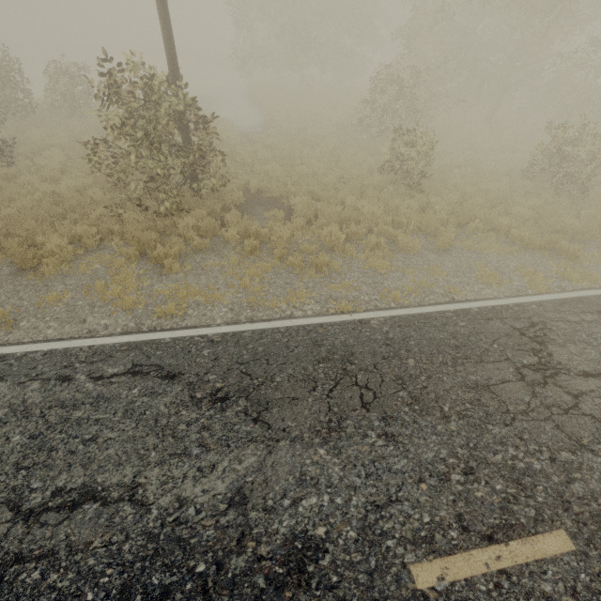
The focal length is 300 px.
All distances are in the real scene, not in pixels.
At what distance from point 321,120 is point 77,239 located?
1508 cm

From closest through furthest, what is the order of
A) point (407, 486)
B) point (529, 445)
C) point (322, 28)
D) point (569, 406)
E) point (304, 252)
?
point (407, 486), point (529, 445), point (569, 406), point (304, 252), point (322, 28)

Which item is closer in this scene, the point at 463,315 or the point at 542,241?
the point at 463,315

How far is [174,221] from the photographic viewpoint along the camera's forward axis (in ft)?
28.1

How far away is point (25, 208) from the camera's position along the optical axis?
8.23 m

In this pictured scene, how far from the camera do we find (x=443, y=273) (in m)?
7.07

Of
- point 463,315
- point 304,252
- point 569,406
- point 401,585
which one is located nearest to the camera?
point 401,585

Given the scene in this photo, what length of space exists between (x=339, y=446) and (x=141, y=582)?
7.65 ft

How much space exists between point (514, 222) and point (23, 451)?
37.8 ft

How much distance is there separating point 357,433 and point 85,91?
22516mm

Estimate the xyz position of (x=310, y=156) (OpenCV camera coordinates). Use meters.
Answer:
(0.42, -6.18, 12.88)

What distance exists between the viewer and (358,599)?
2744 mm

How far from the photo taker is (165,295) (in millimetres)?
6180

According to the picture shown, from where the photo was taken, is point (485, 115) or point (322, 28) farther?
point (322, 28)

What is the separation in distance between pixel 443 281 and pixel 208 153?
23.9ft

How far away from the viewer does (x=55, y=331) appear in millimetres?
5277

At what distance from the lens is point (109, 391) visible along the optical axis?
427 centimetres

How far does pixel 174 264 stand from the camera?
22.4ft

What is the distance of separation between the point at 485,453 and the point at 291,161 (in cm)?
1141

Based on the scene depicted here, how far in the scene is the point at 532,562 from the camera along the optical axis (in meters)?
2.99

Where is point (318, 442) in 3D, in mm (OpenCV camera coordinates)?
(232, 1800, 3803)

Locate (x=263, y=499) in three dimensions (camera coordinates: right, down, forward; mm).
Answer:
(-409, 2189, 3312)

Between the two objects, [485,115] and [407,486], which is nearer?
[407,486]
